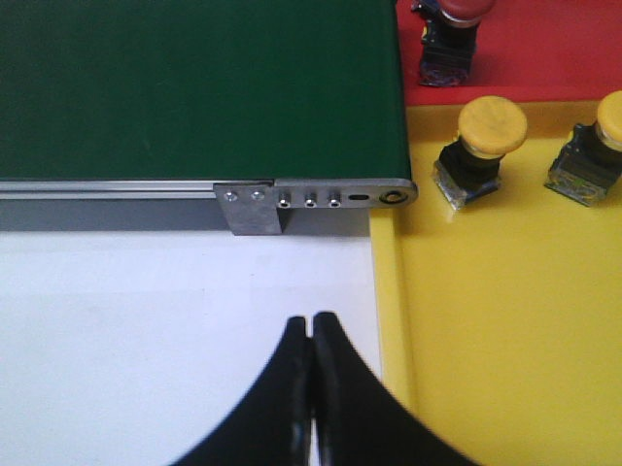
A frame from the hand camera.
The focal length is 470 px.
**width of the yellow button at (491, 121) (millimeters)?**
38 millimeters.

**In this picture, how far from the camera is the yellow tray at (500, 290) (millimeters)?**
308 millimeters.

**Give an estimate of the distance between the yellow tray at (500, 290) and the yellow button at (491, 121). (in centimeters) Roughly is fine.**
11 centimeters.

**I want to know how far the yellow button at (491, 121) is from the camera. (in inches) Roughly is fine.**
11 inches.

